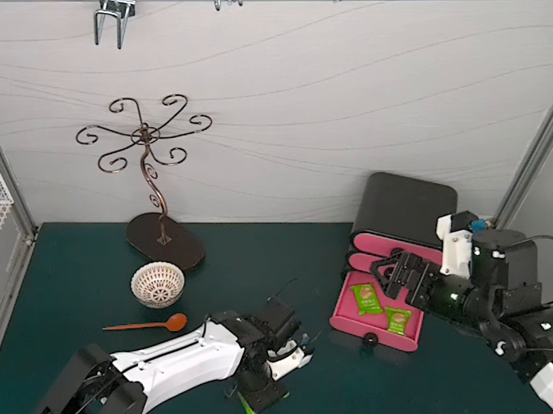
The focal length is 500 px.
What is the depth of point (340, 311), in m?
1.050
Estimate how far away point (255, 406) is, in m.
0.804
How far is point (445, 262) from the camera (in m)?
0.669
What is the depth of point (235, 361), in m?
0.638
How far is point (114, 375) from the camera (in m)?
0.519
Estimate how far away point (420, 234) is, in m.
0.995
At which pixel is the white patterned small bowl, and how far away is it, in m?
(156, 285), 1.104 m
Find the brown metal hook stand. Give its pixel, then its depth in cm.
(163, 238), 119.1 cm
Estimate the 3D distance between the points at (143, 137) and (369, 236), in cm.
48.2
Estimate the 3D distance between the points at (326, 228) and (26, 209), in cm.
73.9
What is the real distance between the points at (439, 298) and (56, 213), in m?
0.955
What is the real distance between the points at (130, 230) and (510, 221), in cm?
94.7
